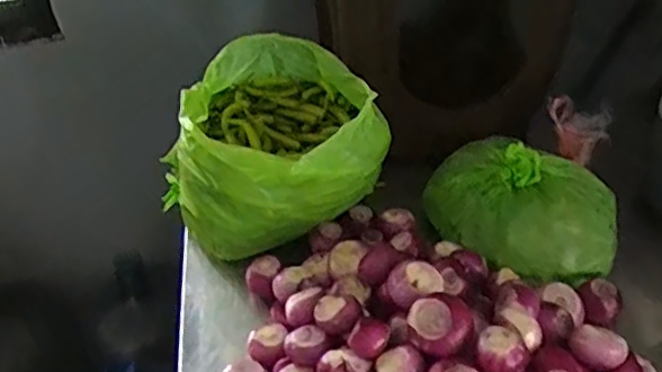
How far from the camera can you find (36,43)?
3.834 ft

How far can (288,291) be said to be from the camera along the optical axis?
76.6 centimetres

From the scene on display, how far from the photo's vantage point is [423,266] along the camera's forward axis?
2.294 feet

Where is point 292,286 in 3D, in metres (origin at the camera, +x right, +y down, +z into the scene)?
(-0.043, 0.111, 0.767)

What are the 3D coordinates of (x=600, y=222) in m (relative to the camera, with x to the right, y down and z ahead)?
(0.312, 0.042, 0.804)

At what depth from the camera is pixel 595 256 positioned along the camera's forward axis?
80.1 cm

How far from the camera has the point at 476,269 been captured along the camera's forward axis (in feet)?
2.488

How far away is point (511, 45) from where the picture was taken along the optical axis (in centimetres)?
109.0

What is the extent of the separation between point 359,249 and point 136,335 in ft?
2.302

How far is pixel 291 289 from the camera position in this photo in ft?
2.515

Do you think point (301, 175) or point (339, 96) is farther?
point (339, 96)

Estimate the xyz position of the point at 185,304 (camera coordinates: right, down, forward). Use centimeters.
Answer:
(-17.1, 14.0, 81.5)

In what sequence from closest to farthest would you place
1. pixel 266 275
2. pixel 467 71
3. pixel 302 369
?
pixel 302 369
pixel 266 275
pixel 467 71

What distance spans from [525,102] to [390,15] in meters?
0.259

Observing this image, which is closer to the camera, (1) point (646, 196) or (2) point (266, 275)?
(2) point (266, 275)

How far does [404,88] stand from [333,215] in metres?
0.218

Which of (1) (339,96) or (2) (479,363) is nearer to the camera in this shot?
(2) (479,363)

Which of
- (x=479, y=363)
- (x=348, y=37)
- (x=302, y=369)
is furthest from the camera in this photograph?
(x=348, y=37)

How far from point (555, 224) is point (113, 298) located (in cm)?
92.1

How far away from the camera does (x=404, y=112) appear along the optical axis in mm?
992

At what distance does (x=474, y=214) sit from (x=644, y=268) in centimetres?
28.8

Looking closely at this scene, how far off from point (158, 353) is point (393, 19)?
2.442 ft

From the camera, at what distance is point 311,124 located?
2.847 feet
